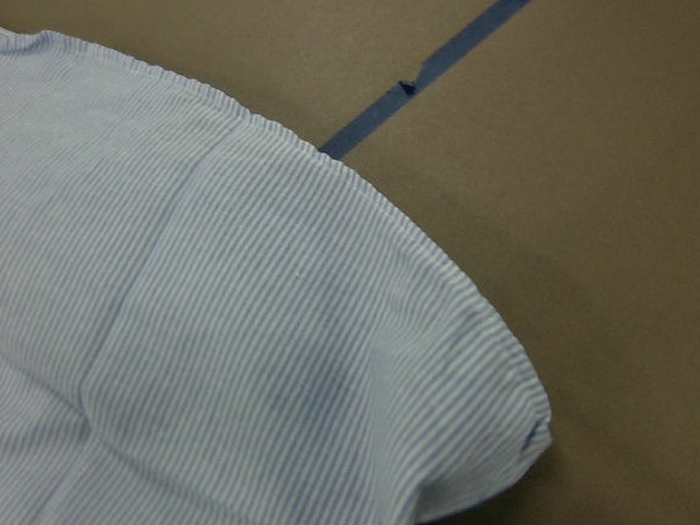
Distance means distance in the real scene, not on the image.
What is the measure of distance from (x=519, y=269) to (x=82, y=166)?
0.168 meters

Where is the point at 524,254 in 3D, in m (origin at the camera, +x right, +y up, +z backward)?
(0.058, 0.003, -0.187)

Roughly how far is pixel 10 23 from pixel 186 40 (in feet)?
0.377

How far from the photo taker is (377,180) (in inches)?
8.15

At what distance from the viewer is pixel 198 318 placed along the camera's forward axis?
0.184m

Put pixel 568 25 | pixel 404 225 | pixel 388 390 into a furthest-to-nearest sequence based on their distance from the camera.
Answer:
pixel 568 25, pixel 404 225, pixel 388 390

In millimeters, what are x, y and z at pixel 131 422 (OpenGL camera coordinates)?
(-71, -52, -181)

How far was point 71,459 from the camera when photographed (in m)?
0.187

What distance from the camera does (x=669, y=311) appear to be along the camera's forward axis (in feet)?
0.560

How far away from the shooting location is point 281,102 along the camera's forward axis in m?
0.229

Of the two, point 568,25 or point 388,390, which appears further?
point 568,25

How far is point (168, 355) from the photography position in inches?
7.15

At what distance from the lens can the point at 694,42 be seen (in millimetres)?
199

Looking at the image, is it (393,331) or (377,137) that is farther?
(377,137)

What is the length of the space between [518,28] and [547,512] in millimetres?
172

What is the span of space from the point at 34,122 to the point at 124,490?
0.526 feet

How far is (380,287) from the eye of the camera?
0.182 m

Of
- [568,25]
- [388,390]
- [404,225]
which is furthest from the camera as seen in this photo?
[568,25]

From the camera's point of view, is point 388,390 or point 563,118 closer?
point 388,390

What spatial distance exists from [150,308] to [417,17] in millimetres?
156

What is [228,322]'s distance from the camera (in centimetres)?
18.2

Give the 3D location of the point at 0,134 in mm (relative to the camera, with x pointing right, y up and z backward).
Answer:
(-152, 56, -239)

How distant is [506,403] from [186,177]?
0.438ft
